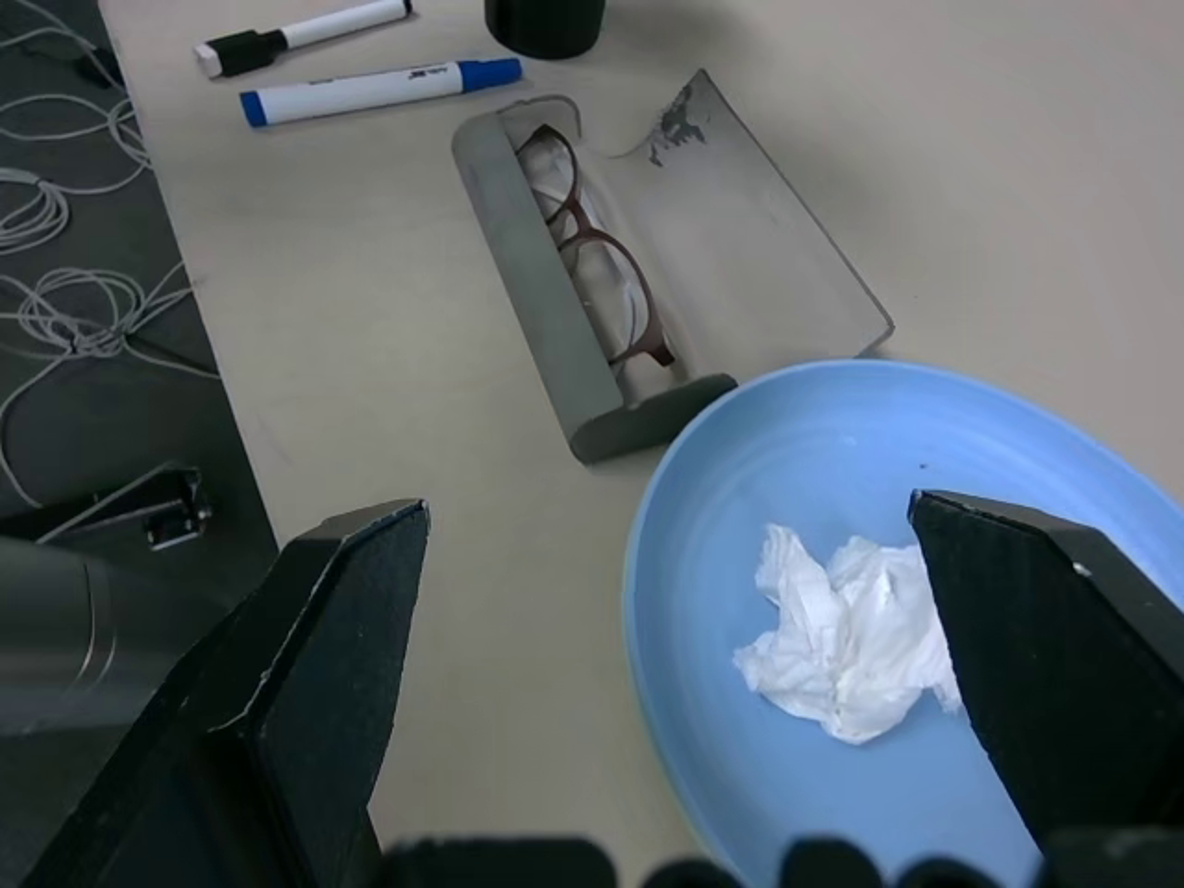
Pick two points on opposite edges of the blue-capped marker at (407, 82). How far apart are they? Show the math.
Real size ≈ 12.2 cm
Opposite edges: (244, 110), (520, 64)
Size in the image = √((520 − 244)² + (110 − 64)²) = 280 px
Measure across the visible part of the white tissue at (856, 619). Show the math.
Real size ≈ 5.7 cm
Opposite edges: (838, 739), (868, 541)
Size in the image = √((868 − 838)² + (739 − 541)²) = 200 px
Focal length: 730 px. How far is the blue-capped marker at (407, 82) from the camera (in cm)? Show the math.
Depth = focal length × real size / size in the image = 730 × 12.2 / 280 = 31.8 cm
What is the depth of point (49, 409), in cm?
94.6
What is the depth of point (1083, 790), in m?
0.068
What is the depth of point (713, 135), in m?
0.325
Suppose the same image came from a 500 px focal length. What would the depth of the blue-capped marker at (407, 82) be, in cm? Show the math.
Depth = focal length × real size / size in the image = 500 × 12.2 / 280 = 21.8 cm
